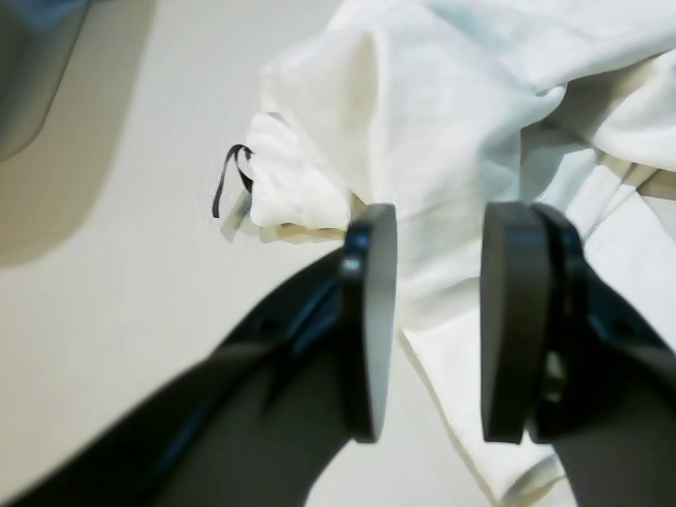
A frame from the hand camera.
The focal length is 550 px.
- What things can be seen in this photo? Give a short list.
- Gripper fingers, crumpled cloth, thin strip or loop, pale surface, blurry object in a corner
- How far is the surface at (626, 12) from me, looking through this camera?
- 0.257 meters.
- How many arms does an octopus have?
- Eight
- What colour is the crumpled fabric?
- White
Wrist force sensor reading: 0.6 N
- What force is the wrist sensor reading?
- 0.6 N
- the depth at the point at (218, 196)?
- 0.384 meters.
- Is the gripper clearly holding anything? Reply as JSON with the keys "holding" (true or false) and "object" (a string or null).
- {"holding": false, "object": null}
